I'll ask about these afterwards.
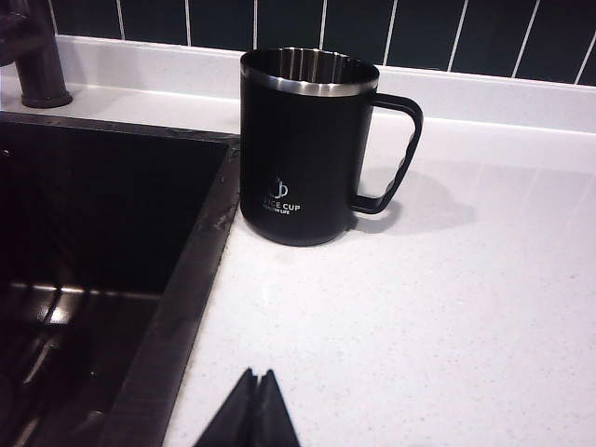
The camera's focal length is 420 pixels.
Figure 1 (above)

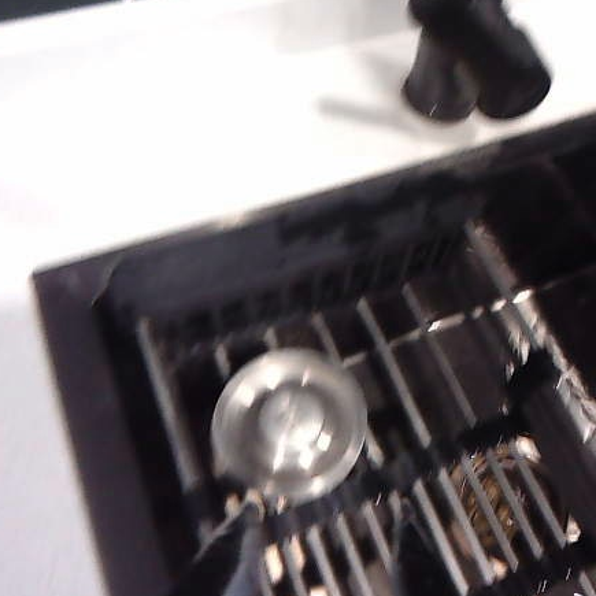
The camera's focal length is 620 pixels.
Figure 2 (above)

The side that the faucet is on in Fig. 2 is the right.
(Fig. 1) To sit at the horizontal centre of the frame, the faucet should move right.
